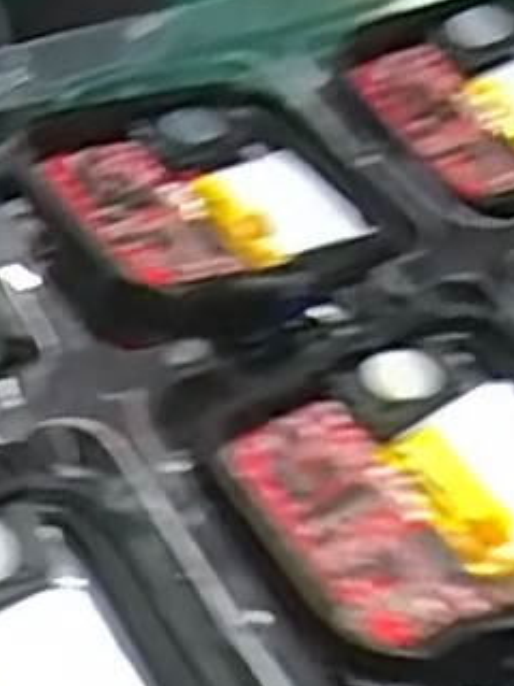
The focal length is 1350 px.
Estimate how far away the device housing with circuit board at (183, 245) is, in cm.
17.2
